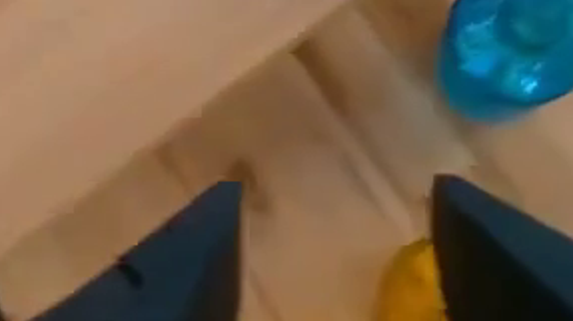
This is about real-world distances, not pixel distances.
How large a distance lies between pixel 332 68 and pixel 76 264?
18.7cm

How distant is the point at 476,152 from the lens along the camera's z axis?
0.350 metres

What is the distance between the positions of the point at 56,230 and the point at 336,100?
0.594 ft

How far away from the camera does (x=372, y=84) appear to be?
360 mm

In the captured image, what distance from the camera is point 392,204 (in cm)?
35.7

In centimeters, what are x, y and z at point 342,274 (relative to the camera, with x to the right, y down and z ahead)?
(3.0, 6.1, 36.0)

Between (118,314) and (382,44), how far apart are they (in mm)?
315

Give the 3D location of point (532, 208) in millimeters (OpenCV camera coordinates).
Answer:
(128, 24, 345)

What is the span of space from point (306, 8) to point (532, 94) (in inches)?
4.23

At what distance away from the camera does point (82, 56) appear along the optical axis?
0.763ft

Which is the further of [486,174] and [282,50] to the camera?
[486,174]

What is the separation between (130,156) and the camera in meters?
0.228

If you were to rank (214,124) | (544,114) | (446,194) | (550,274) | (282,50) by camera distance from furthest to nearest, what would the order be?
(214,124) → (544,114) → (282,50) → (446,194) → (550,274)

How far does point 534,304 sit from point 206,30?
0.173 metres

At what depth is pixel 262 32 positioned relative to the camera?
221 mm

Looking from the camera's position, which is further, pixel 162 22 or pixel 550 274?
pixel 162 22

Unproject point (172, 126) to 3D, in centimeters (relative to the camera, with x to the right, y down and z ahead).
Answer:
(-4.0, -1.2, 22.6)

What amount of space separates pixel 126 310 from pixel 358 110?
0.305 metres

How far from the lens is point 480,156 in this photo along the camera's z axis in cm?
35.0

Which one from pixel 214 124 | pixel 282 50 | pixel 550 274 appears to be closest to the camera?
pixel 550 274

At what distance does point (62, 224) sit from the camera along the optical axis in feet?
1.268

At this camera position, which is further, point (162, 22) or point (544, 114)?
point (544, 114)

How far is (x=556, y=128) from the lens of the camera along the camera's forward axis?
34.4 centimetres
